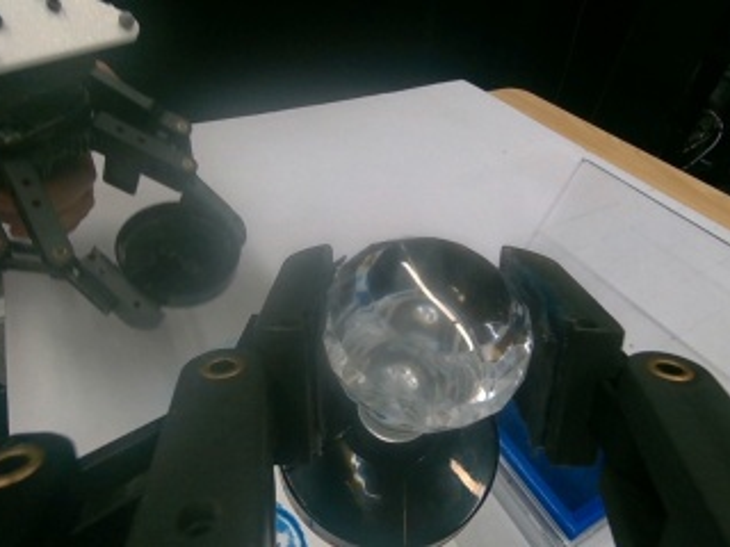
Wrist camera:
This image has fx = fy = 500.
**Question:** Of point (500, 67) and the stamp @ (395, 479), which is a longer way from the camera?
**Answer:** point (500, 67)

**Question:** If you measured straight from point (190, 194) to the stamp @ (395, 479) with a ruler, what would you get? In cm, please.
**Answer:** 18.6 cm or so.

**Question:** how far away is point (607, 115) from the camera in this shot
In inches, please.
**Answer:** 54.5 in from the camera.

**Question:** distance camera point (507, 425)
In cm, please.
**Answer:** Estimated at 23.0 cm.

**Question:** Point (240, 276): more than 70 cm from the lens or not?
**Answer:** Nope

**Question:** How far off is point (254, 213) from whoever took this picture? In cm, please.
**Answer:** I'd say 37.0 cm.

